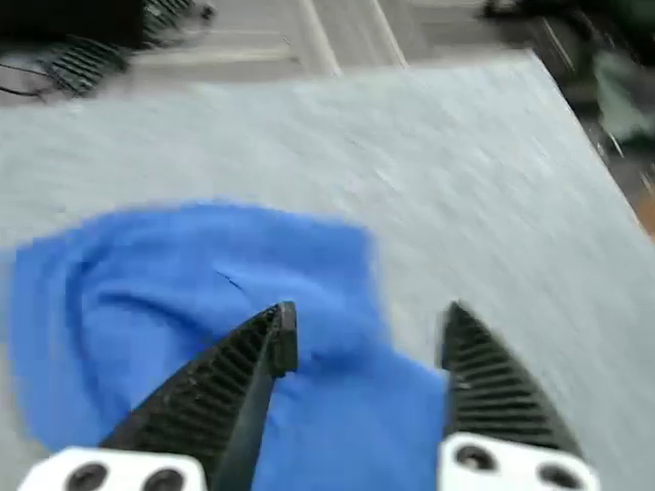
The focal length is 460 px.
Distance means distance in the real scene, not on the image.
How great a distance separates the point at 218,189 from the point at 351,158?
8.7 cm

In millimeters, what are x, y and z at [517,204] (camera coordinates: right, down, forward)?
(134, -24, 311)

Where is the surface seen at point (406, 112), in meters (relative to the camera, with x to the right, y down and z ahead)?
(0.062, -0.088, 0.322)

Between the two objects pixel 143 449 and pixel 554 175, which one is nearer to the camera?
pixel 143 449

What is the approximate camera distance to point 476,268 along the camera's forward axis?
288 mm

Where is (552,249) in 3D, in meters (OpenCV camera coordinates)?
(0.153, 0.006, 0.304)

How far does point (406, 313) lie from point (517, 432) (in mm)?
188

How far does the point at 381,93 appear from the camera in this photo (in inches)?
12.70

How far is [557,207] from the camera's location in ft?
1.040

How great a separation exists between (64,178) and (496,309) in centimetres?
25.9

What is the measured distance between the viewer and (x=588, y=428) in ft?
0.865

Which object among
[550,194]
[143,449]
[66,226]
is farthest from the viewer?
[550,194]

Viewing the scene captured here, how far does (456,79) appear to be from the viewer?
1.120ft

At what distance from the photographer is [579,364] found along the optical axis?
278 millimetres

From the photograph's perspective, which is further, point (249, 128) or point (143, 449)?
point (249, 128)

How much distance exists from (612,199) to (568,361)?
127 millimetres

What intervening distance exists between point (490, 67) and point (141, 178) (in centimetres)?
26.4

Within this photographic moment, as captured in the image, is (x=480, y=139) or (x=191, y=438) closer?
(x=191, y=438)

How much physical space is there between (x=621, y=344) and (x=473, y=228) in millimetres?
114

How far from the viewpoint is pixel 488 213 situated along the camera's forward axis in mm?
305

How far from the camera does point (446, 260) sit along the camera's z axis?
28.6cm

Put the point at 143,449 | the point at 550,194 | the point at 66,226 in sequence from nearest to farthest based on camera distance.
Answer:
the point at 143,449, the point at 66,226, the point at 550,194

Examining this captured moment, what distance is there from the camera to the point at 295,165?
0.946ft
